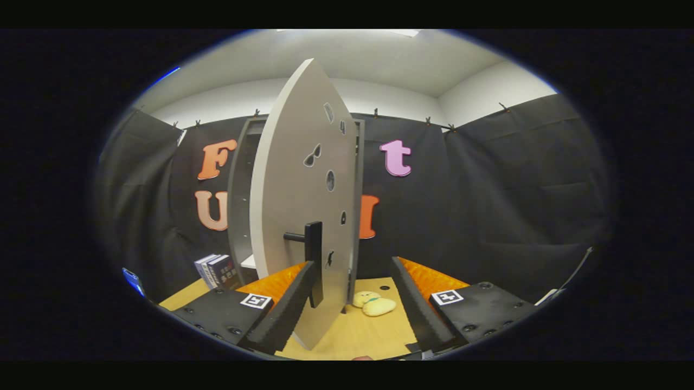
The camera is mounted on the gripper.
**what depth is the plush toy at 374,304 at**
0.614 m.

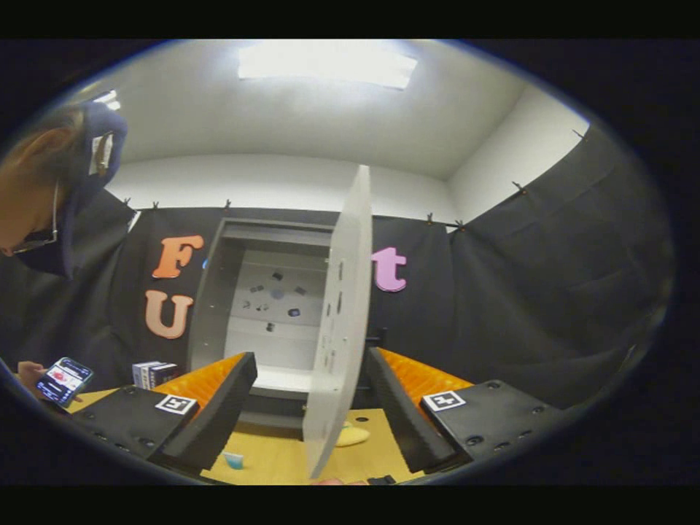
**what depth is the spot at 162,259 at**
0.955 m.

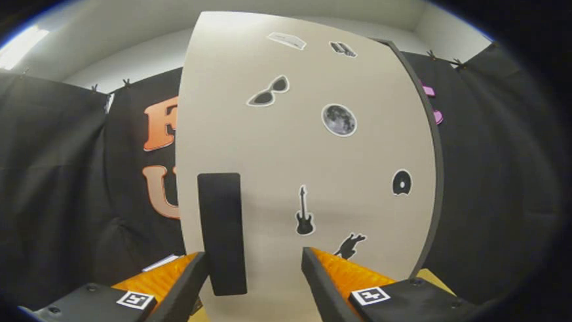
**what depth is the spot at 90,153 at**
0.734 m.

